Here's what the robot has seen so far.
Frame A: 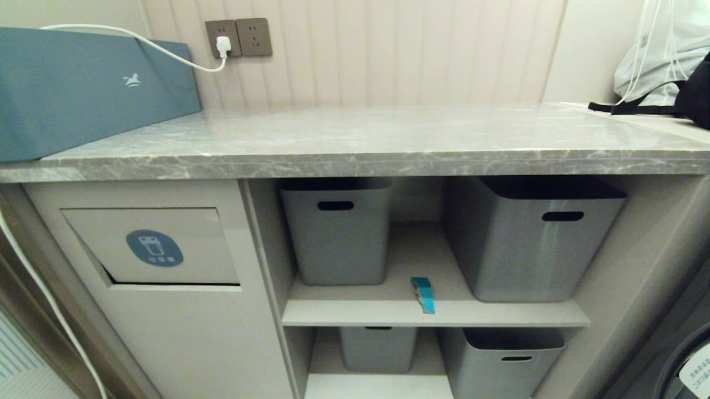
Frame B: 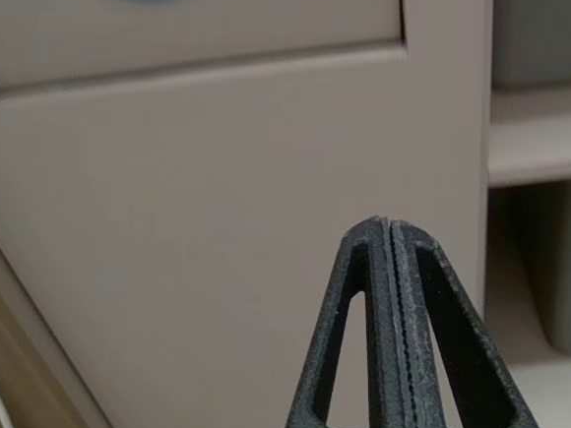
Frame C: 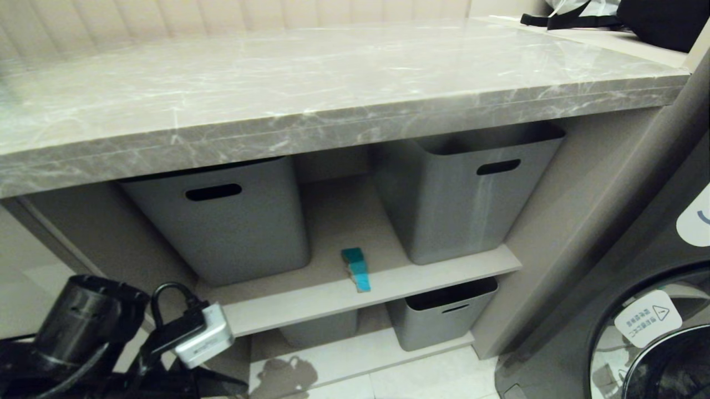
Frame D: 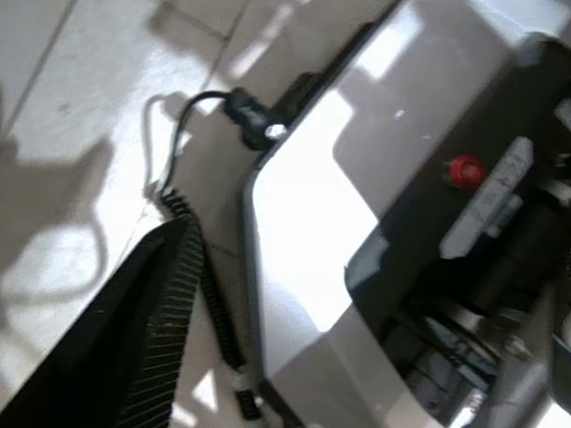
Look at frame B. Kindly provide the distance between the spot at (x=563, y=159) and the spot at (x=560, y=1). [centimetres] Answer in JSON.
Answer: {"result_cm": 13.3}
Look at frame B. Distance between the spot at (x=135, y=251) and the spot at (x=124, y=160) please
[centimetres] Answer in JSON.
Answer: {"result_cm": 9.0}
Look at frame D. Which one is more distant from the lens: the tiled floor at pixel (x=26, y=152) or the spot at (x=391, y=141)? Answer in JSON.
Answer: {"result": "tiled floor at pixel (x=26, y=152)"}
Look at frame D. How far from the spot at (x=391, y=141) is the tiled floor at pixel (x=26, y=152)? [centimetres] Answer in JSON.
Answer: {"result_cm": 37.6}
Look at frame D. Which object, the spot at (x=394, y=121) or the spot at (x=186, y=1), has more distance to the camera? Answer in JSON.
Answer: {"result": "spot at (x=186, y=1)"}
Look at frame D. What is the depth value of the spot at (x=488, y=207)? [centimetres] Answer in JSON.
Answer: {"result_cm": 49.3}
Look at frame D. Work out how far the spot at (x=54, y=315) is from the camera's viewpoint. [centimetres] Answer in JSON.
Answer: {"result_cm": 65.7}
